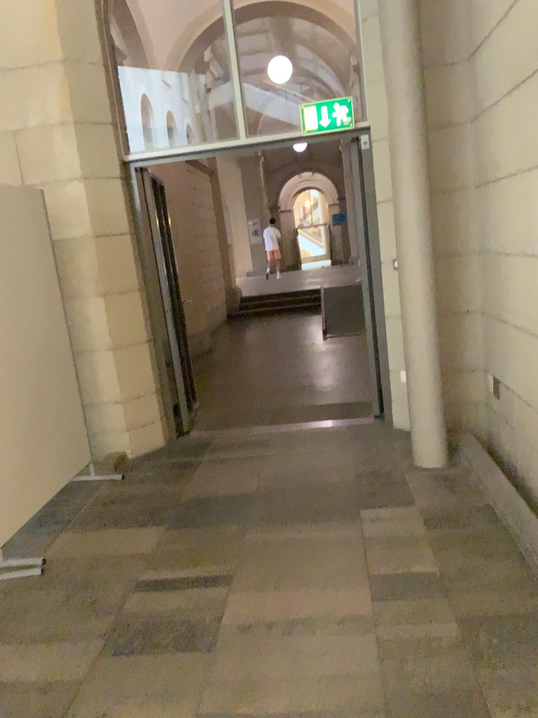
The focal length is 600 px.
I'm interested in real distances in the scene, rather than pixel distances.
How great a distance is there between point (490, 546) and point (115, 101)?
3702 mm

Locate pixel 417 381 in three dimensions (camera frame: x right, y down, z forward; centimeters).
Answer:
(90, 15, 366)

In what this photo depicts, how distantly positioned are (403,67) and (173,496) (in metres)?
2.82

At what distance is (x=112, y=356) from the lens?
14.2ft

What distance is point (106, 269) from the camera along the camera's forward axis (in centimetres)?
431

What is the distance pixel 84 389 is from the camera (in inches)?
167

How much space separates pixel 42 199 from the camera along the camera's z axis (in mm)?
4090

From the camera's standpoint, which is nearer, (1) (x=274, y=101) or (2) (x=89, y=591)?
(2) (x=89, y=591)

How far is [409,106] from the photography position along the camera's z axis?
3.31 metres

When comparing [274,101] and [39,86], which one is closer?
[39,86]

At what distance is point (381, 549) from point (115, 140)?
327 centimetres

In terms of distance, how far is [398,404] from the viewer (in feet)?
14.3

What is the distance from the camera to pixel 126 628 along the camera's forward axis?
2.40 m

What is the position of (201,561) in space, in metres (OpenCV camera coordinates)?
(-0.33, 0.97, 2.85)

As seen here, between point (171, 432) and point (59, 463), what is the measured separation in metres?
1.29

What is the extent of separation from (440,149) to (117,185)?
2.25 m

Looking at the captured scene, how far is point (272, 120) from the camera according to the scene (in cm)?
430

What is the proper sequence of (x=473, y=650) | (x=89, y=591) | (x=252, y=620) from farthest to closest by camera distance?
(x=89, y=591)
(x=252, y=620)
(x=473, y=650)

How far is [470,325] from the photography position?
3.90 metres

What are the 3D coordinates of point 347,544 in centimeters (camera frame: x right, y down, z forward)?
(37, 89, 286)

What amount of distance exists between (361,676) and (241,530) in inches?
48.1

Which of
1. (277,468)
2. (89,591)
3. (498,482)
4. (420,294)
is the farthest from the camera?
(277,468)

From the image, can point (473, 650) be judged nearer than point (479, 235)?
Yes
